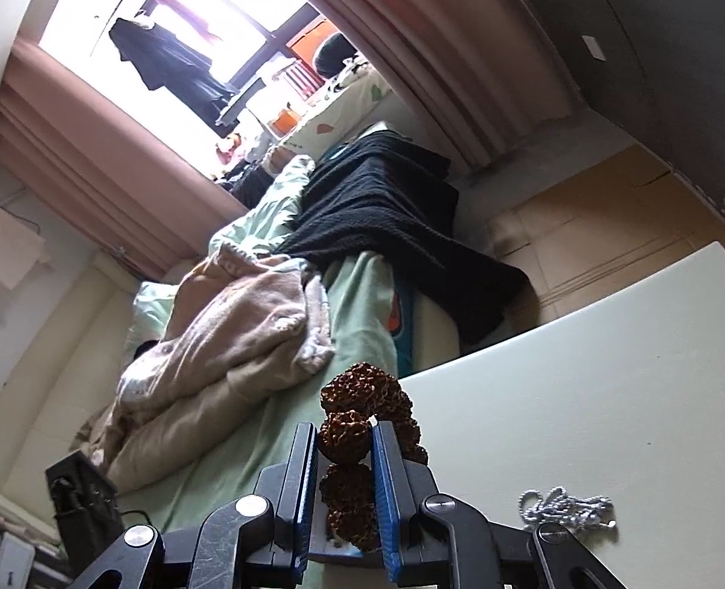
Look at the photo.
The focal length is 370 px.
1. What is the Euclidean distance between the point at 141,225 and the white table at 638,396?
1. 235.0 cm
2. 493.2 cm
1
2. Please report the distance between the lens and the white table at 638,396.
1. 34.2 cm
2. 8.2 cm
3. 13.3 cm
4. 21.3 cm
4
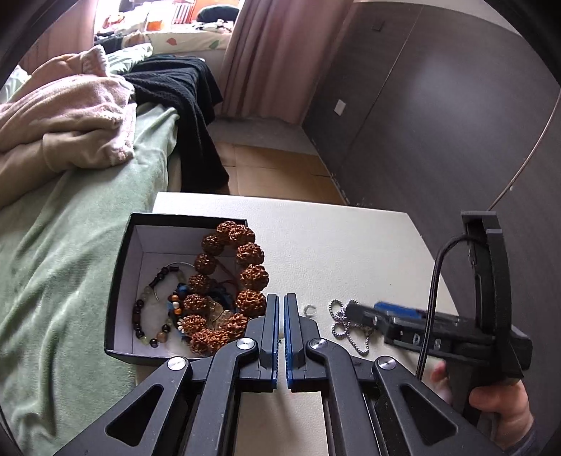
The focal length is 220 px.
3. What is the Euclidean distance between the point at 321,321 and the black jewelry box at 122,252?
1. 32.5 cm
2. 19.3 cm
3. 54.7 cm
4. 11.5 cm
2
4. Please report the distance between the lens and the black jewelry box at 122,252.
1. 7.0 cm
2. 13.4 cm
2
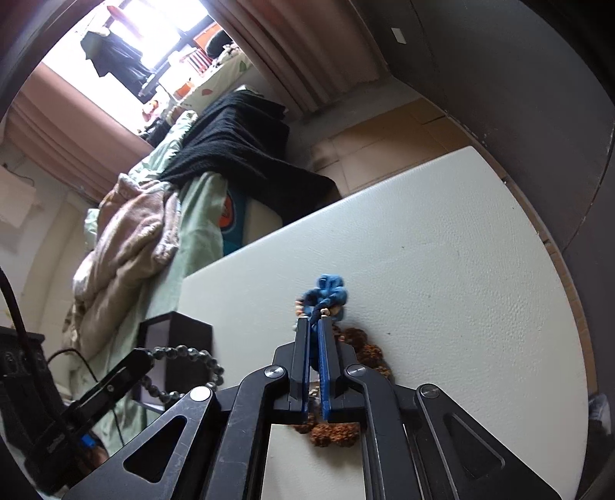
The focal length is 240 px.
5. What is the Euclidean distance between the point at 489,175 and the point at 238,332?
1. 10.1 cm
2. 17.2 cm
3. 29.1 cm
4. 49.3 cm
3
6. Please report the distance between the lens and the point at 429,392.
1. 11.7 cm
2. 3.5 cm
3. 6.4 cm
3
